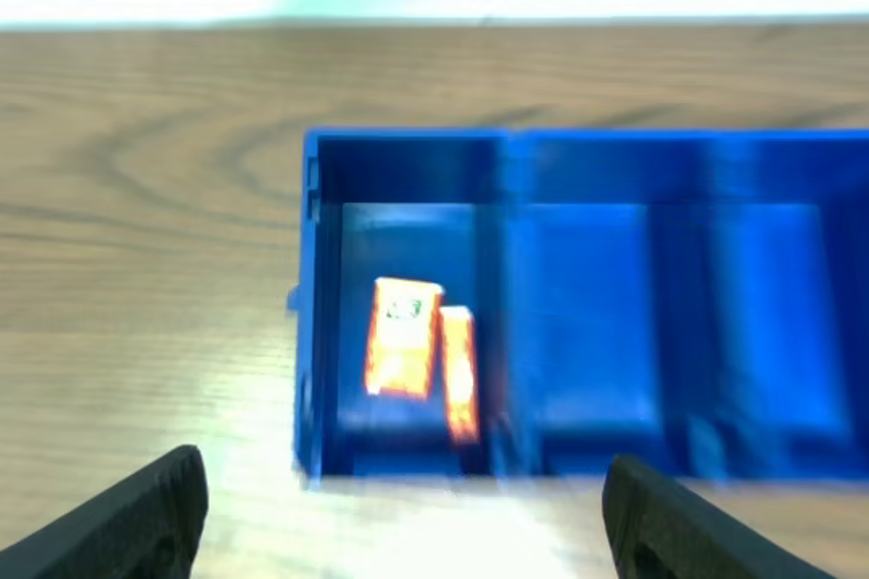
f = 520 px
Prompt: Check whether the tray at column 761, row 322 lies right of the TCP.
Response: Yep.

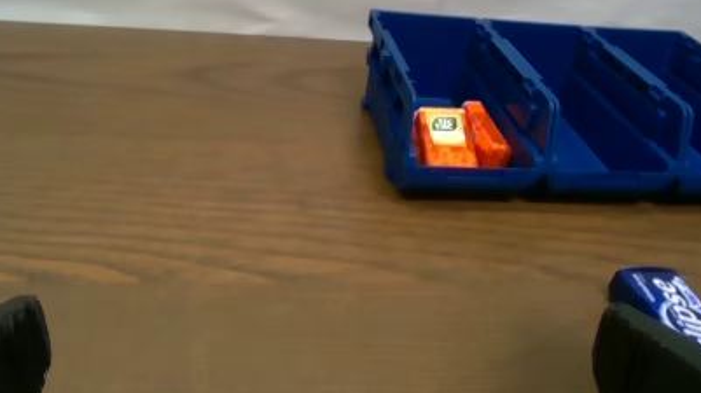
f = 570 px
Prompt: Check whether the blue tray at column 637, row 168 lies right of the TCP.
Response: Yep.

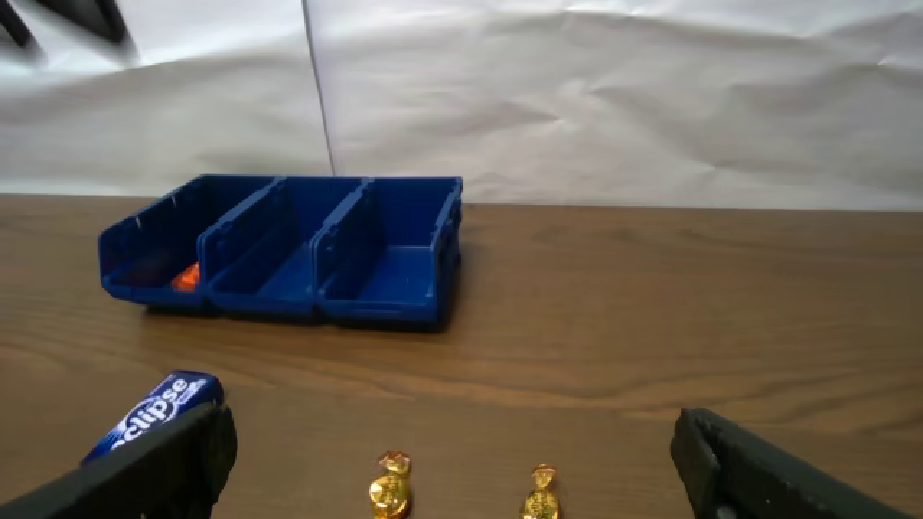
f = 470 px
Prompt: Check whether the tray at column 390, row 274 lies right of the TCP.
Response: Nope.

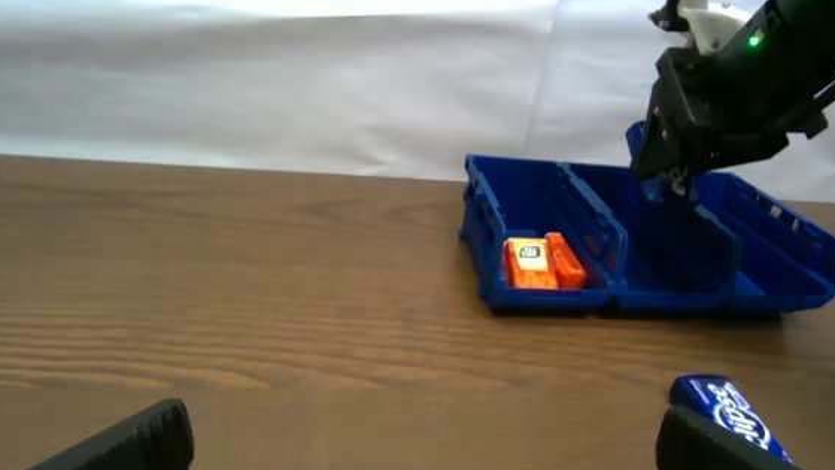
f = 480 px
Prompt: Check whether the blue packet at column 732, row 415 lies right of the TCP.
Response: Yep.

